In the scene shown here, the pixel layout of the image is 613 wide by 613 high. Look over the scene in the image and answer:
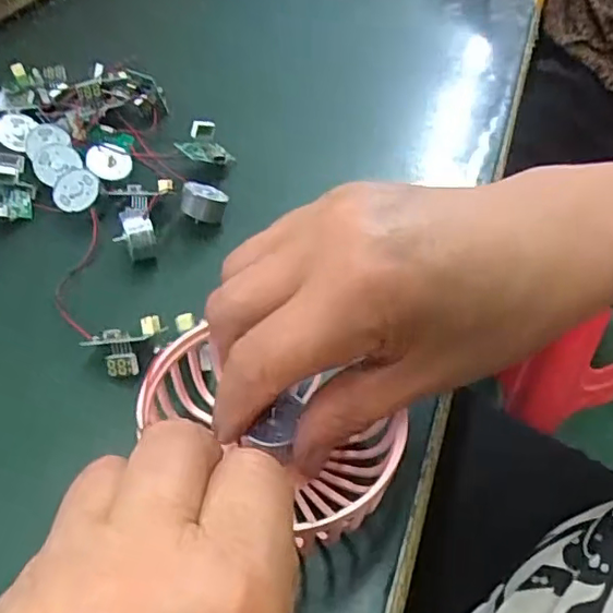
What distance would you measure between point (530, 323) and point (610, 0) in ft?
2.17

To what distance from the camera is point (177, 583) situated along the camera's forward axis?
0.12 metres

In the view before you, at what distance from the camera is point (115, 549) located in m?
0.13

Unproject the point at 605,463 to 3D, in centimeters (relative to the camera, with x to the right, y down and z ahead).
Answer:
(23.5, 12.3, 49.8)

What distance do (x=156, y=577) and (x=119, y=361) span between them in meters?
0.14

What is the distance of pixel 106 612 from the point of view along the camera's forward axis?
0.390ft

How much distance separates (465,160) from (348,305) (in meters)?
0.24

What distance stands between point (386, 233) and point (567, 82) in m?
0.64

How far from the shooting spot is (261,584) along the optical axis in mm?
128

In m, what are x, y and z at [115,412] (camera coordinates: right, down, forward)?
(-0.076, 0.042, 0.253)

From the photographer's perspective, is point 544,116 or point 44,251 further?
point 544,116

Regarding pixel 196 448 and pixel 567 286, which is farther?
pixel 567 286

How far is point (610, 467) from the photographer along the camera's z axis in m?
0.49

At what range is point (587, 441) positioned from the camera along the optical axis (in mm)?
508

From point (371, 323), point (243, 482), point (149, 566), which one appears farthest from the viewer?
point (371, 323)

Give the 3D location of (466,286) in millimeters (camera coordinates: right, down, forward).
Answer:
(47, -6, 186)

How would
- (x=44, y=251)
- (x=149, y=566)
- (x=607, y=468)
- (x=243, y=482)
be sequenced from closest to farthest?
(x=149, y=566)
(x=243, y=482)
(x=44, y=251)
(x=607, y=468)

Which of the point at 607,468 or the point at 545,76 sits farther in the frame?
the point at 545,76

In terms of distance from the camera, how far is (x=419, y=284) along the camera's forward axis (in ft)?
0.59

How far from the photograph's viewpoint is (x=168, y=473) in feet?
0.48

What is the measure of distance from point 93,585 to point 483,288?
5.06 inches

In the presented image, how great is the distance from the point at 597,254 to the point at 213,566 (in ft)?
0.51

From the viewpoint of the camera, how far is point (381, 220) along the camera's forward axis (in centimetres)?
19.5
